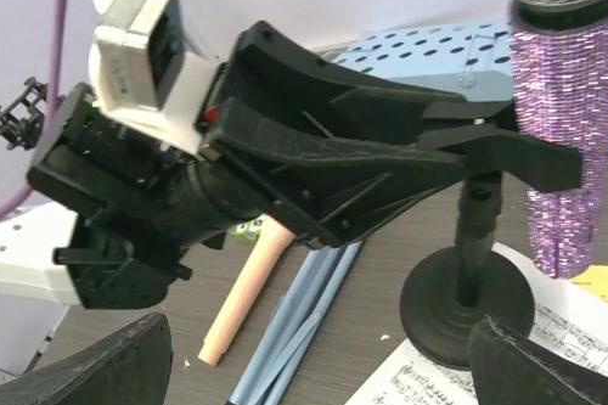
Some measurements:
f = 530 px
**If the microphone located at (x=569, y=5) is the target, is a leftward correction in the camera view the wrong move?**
Yes

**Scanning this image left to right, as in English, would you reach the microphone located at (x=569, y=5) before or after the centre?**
After

